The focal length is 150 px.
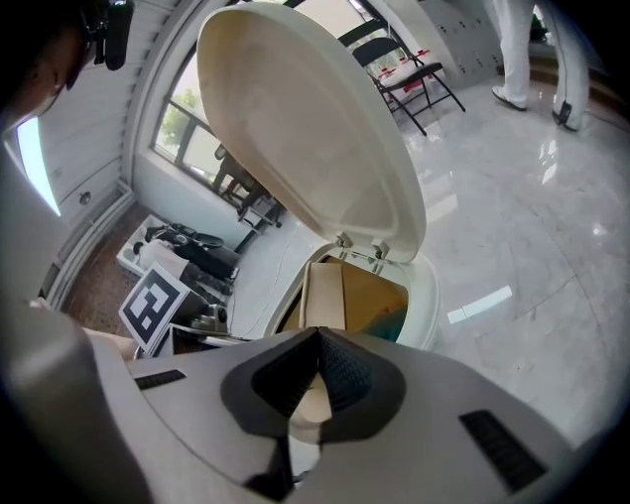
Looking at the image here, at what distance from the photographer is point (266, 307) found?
102.6 cm

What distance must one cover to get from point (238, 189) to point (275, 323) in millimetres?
1927

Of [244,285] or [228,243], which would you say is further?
[228,243]

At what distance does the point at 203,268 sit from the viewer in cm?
173.1

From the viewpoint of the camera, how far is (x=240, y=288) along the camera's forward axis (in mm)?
1678

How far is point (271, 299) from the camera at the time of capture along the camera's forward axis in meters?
1.03

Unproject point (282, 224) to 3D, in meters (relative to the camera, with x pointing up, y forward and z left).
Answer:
(0.307, 1.649, 0.368)

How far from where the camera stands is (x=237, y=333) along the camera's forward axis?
1175mm

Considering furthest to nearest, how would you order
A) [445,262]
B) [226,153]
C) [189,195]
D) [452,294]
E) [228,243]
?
[228,243], [189,195], [226,153], [445,262], [452,294]

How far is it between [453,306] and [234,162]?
2.25 metres

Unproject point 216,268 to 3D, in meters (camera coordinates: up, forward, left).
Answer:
(-0.221, 1.840, 1.345)

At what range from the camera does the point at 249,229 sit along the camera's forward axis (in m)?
2.49

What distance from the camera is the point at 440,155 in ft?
1.88

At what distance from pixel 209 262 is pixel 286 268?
55.24 inches

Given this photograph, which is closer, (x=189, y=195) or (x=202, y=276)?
(x=202, y=276)

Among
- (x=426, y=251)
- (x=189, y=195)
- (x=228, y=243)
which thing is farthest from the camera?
(x=228, y=243)

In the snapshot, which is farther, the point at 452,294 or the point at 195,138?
the point at 195,138

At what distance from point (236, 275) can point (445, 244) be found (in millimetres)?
2279

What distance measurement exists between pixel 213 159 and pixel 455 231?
9.249 feet

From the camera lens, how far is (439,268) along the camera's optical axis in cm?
40.1

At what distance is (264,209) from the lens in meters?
2.16

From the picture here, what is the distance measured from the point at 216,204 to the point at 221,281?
4.018 feet

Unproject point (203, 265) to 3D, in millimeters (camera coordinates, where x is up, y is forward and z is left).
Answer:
(-173, 1722, 1470)
